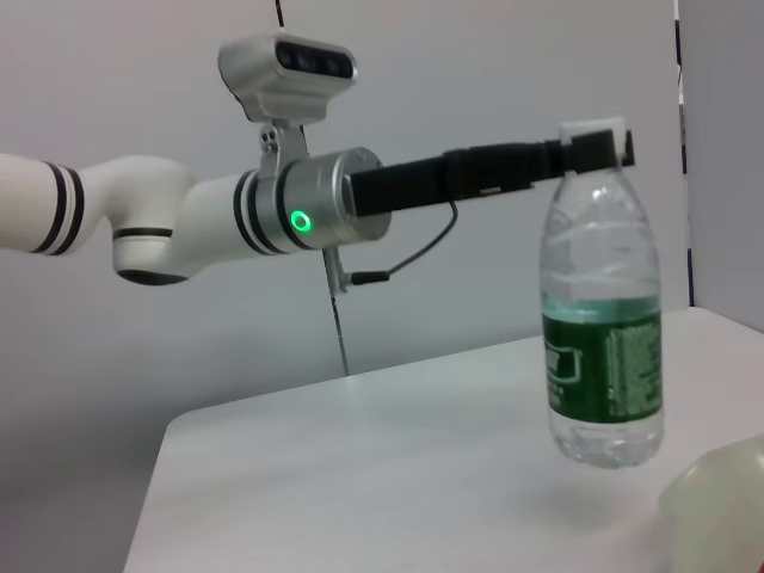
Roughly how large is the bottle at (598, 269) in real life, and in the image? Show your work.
True size ~ 18.1 cm
Opposite edges: (589, 122), (612, 466)
Apparent size = sqrt((612 - 589)**2 + (466 - 122)**2) = 345 px
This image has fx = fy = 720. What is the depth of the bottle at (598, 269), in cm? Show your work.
Depth = focal length * true size / apparent size = 720 * 18.1 / 345 = 37.8 cm
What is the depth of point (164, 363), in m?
0.76
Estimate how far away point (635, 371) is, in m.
0.38
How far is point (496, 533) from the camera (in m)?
0.48
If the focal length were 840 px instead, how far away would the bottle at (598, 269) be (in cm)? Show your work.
Depth = focal length * true size / apparent size = 840 * 18.1 / 345 = 44.1 cm
